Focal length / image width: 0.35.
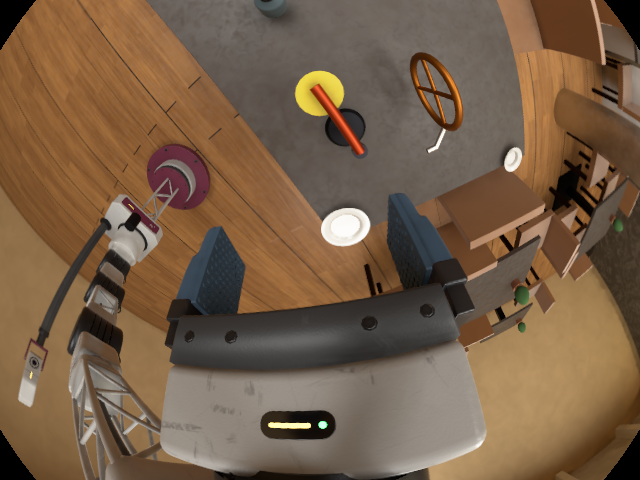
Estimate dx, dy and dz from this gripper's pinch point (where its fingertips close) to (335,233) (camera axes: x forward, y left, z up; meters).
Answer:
(0.802, -0.072, 0.024)

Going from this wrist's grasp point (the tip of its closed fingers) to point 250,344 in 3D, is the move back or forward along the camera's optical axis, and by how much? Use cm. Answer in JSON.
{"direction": "back", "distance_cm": 7.1}

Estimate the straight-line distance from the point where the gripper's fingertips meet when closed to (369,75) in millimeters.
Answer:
633

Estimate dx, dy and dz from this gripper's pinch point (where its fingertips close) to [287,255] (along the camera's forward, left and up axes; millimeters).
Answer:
(1961, 299, -149)

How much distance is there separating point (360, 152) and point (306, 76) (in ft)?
0.667

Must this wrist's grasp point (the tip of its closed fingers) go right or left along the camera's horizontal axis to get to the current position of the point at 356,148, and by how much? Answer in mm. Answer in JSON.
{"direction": "right", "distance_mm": 87}

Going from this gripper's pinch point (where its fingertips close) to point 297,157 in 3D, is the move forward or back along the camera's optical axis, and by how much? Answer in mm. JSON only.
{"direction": "forward", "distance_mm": 568}

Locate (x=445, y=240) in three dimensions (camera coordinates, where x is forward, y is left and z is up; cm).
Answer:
(123.2, -77.2, -0.3)

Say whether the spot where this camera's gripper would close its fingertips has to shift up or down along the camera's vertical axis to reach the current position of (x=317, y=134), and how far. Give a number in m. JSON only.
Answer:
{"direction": "up", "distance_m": 0.327}

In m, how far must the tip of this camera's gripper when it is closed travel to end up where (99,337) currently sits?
0.533

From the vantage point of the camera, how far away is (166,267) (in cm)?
213.1

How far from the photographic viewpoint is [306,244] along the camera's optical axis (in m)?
2.008

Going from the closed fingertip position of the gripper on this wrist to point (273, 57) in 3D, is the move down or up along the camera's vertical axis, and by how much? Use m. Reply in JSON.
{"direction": "up", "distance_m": 0.505}

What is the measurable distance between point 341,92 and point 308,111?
80 millimetres

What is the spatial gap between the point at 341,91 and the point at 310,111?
0.078 m

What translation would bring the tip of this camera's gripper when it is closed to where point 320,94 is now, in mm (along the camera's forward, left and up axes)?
(242, -8, 280)

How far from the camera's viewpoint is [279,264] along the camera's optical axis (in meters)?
2.175

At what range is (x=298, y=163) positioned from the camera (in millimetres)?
714

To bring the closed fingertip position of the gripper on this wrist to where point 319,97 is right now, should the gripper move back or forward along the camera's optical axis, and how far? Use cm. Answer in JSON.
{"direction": "forward", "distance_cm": 24.7}

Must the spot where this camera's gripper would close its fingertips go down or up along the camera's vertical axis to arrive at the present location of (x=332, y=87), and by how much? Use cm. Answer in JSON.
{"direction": "up", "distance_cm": 30.6}
